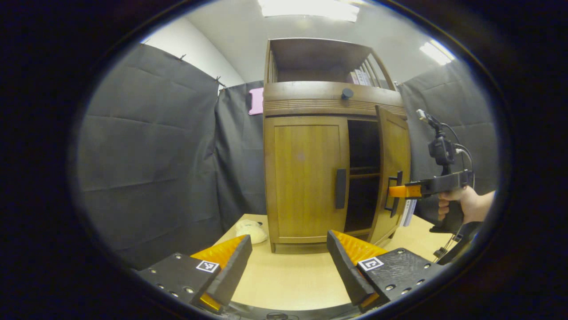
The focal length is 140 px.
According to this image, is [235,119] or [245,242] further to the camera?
[235,119]

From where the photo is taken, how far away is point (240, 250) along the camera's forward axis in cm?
9.6

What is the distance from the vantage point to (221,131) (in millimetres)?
873

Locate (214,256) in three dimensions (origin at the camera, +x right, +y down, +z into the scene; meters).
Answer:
(-0.054, 0.083, 0.078)

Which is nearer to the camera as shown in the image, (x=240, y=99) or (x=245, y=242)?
(x=245, y=242)

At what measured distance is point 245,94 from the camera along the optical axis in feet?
2.87

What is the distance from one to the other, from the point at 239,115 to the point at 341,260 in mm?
968

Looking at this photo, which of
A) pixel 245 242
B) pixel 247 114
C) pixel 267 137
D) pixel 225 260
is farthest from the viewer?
pixel 247 114

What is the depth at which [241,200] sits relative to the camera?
913mm

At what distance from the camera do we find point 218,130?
873 mm

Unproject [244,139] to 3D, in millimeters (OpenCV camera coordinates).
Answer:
(-252, -167, 873)

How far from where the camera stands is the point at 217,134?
87.5 centimetres

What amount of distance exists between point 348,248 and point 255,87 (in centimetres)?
108.1

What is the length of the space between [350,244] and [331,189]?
1.060 feet

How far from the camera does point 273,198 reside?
1.366ft

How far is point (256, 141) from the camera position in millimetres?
870

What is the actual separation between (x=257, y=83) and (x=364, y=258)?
1119 mm

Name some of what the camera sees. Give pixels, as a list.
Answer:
- pale plush toy (250, 230)
- round knob (346, 93)
- wooden shoe cabinet (328, 100)
- light table (288, 280)
